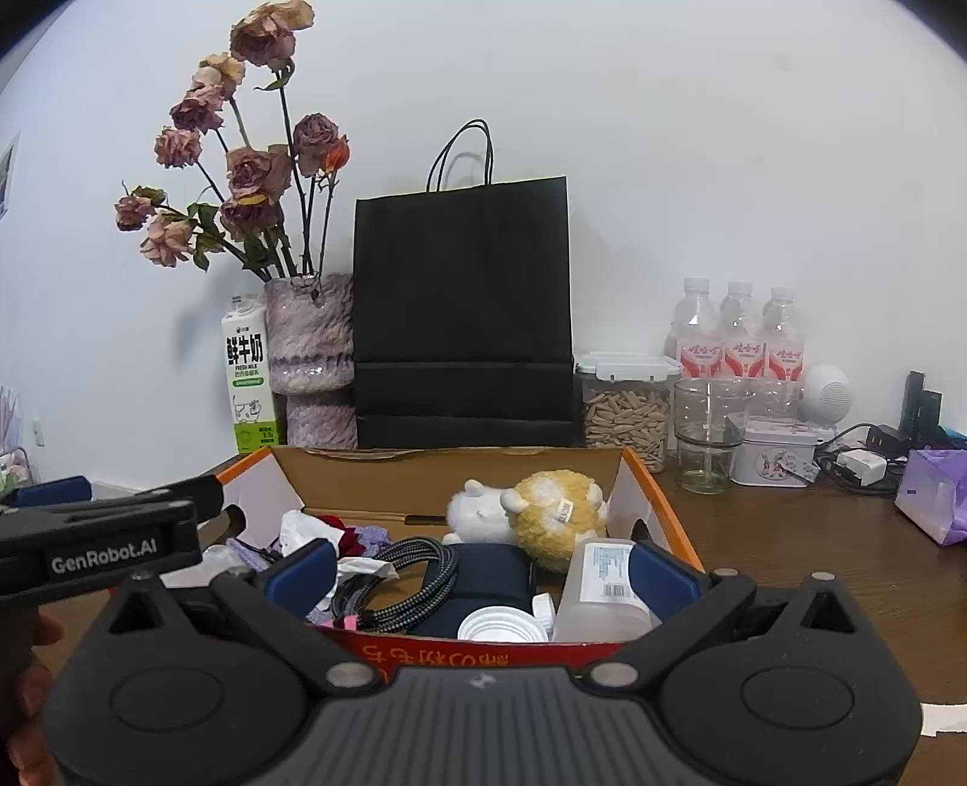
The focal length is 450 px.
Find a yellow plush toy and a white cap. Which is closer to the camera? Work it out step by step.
Yellow plush toy: at (559, 508), depth ~ 25.0 cm
White cap: at (491, 623), depth ~ 20.0 cm
Depths: 20.0 < 25.0
Answer: white cap
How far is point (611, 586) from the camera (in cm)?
19.4
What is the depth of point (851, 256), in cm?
45.2
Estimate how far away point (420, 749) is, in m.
0.042
